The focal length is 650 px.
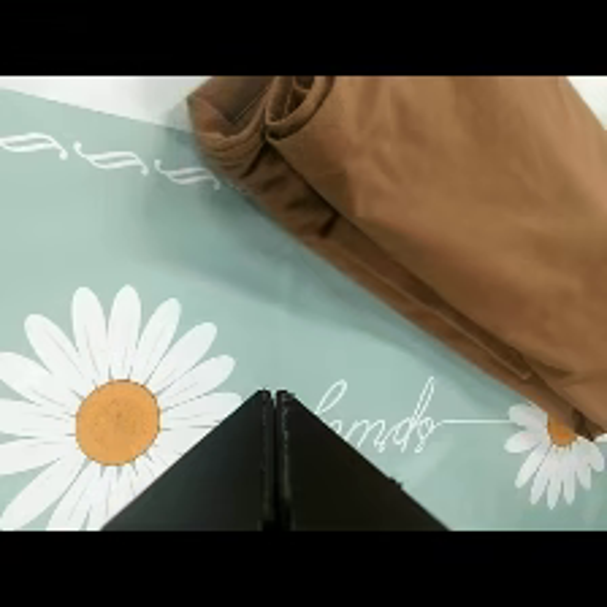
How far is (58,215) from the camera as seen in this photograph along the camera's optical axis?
0.875ft

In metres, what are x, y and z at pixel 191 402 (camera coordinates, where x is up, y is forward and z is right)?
(-0.041, 0.303, -0.043)

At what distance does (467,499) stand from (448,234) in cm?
18.0

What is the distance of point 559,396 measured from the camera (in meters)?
0.42

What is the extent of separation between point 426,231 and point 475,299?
2.16 inches

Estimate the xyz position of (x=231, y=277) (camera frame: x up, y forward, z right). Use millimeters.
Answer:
(17, 310, -24)

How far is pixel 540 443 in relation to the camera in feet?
1.44

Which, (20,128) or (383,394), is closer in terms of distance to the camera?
(20,128)

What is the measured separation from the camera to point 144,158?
11.18 inches

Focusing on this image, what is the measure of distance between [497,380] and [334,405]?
0.415 feet

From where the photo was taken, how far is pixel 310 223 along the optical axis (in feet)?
1.06

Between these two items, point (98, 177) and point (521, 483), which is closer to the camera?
point (98, 177)

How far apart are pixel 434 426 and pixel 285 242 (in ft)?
0.49

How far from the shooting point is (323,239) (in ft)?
1.08

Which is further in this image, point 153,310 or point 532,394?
point 532,394

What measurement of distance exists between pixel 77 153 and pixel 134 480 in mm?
144

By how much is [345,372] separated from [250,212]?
0.10 m

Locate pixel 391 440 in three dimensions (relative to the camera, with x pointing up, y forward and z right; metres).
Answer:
(-0.072, 0.368, 0.062)

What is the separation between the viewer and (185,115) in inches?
11.50

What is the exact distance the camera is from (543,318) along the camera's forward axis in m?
0.36

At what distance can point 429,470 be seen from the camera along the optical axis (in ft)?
1.27
